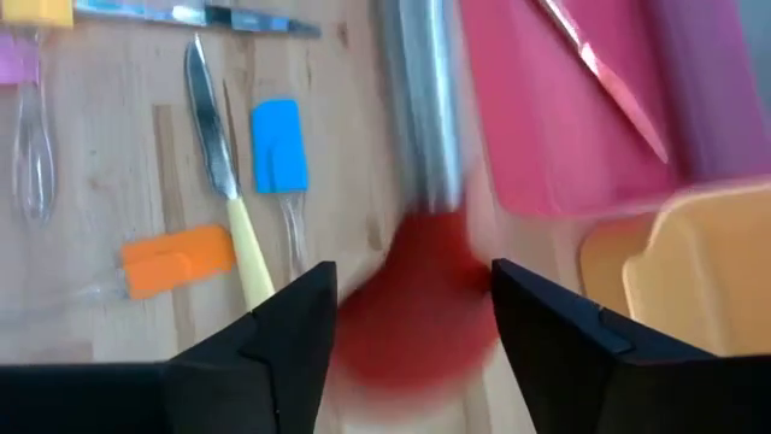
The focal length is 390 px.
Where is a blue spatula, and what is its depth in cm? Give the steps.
Pixel: (277, 132)
Edge pixels: (263, 192), (307, 186)
Apparent span = sqrt((307 - 263)^2 + (192 - 186)^2) = 44 px
True span ≈ 2.8 cm
Distance = focal length * true span / apparent span = 390 * 2.8 / 44 = 24.8 cm
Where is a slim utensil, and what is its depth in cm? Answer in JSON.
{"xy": [253, 269], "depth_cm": 23.5}
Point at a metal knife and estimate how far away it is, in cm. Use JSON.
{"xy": [242, 19], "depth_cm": 25.6}
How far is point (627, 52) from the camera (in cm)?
33.0
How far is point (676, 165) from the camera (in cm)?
32.3
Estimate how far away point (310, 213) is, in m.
0.25
